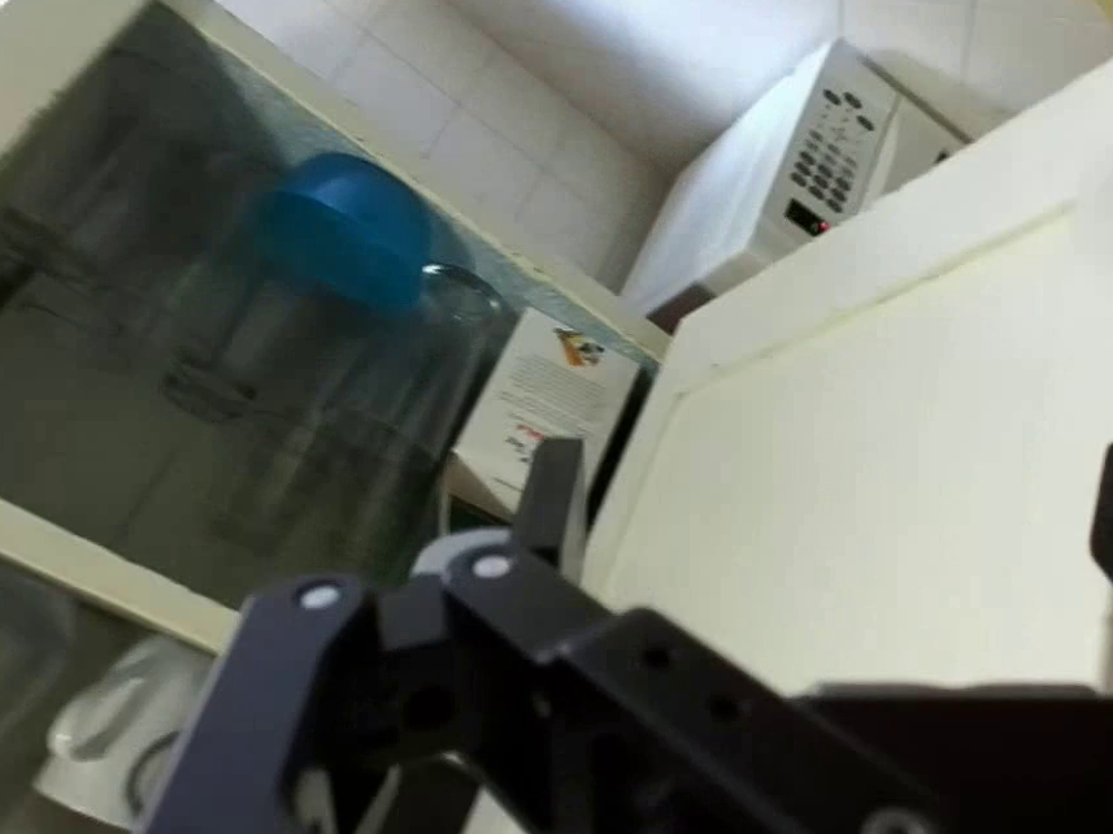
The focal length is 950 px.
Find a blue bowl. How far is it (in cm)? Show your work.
Position in the image: (339, 224)
Edge pixels: (262, 199), (429, 253)
Size in pixels = sqrt((429 - 262)^2 + (253 - 199)^2) = 176 px
Physical size ≈ 10.7 cm
Depth = focal length * physical size / size in pixels = 950 * 10.7 / 176 = 57.8 cm
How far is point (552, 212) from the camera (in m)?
1.018
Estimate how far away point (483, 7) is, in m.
0.979
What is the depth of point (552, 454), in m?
0.149
